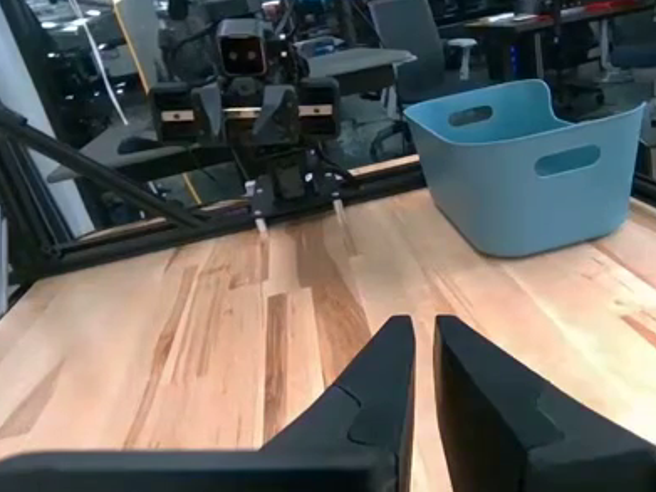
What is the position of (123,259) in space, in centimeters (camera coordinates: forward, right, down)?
(76.3, -27.5, 1.8)

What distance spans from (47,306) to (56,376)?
7.33 inches

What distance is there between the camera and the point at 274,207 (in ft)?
2.47

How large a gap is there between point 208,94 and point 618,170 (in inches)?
15.42

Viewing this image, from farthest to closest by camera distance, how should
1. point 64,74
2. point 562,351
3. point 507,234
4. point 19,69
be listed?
1. point 64,74
2. point 19,69
3. point 507,234
4. point 562,351

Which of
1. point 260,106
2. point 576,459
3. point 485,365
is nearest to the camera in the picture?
point 576,459

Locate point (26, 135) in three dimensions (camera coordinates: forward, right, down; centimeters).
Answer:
(69.5, -36.7, -13.6)

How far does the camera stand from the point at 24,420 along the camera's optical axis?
0.45 meters

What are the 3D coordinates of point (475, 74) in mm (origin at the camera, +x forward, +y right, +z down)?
(3638, 1013, -1169)

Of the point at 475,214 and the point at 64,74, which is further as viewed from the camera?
the point at 64,74

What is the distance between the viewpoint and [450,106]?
700mm

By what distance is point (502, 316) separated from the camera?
0.43m

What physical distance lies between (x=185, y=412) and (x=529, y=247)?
1.073ft

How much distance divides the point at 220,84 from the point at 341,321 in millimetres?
272

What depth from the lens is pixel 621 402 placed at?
0.31m

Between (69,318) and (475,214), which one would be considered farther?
(69,318)

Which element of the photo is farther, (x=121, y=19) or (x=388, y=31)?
(x=121, y=19)

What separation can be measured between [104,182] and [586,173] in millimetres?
578

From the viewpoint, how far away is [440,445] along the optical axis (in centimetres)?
31.9

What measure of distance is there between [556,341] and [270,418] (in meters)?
0.21

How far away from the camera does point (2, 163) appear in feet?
2.34

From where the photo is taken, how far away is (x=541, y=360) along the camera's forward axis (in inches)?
14.41

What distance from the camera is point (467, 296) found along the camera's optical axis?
467mm
